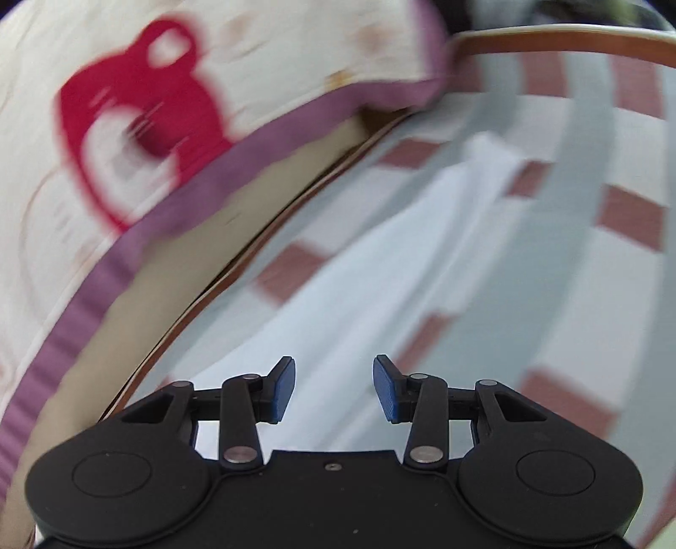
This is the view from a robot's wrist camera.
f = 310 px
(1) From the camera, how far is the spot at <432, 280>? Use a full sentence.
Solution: The distance from the camera to the spot at <432, 280> is 0.259 m.
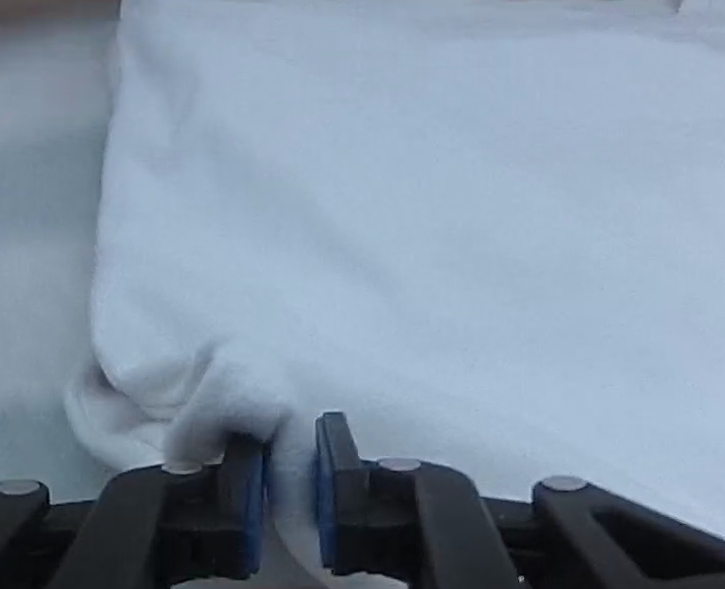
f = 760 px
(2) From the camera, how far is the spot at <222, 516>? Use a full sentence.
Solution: The distance from the camera to the spot at <222, 516> is 0.098 m.
